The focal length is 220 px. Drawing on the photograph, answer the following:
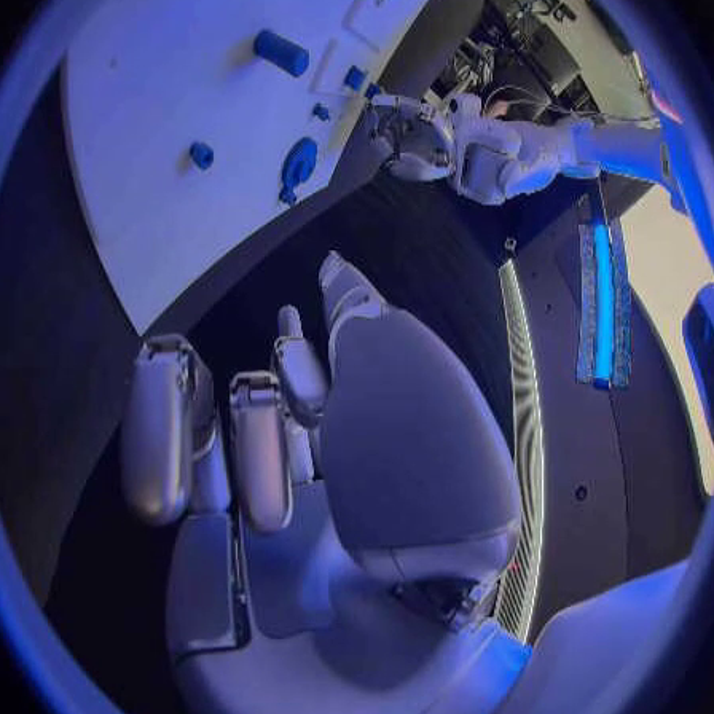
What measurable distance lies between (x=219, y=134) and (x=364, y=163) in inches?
19.87

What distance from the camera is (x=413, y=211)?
1451 mm

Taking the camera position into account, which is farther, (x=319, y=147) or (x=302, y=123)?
(x=319, y=147)

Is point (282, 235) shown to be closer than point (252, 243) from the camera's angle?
No

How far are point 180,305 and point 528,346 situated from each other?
2.10 m

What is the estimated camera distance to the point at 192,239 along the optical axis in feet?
0.51

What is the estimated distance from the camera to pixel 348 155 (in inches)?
14.45

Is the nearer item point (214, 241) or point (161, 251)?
point (161, 251)

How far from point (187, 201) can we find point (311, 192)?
27.1 cm

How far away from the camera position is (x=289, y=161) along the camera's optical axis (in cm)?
21.1

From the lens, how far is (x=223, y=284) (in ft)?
0.90

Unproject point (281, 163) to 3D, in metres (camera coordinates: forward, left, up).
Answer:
(0.209, 0.090, 0.188)

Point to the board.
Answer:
(163, 99)

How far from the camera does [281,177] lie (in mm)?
230

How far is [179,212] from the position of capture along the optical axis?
0.12m

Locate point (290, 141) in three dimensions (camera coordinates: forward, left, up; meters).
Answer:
(0.192, 0.075, 0.200)

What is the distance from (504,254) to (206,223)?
3.19m

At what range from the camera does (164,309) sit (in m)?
0.17
